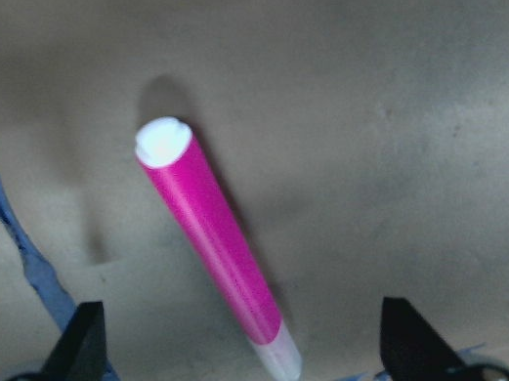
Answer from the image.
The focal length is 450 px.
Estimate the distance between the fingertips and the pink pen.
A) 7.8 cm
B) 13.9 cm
A

